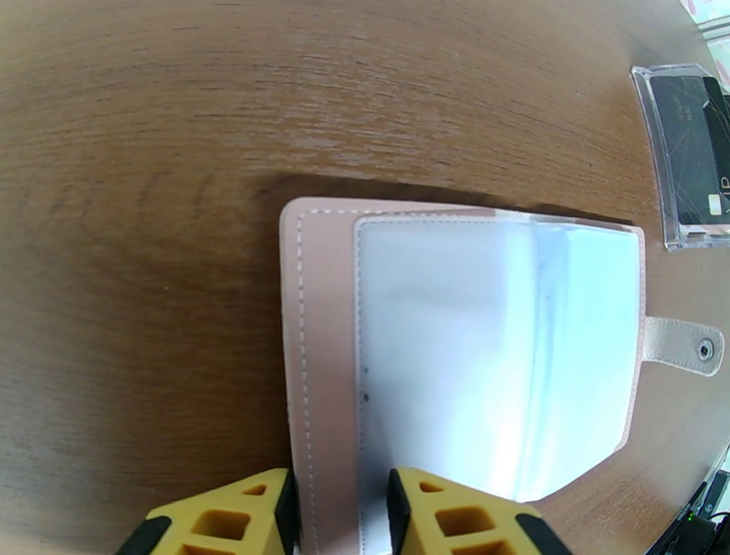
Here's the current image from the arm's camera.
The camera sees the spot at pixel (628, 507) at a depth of 15.6 cm.
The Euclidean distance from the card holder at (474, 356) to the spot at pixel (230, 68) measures 9.6 cm.
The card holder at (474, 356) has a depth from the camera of 9.6 cm.
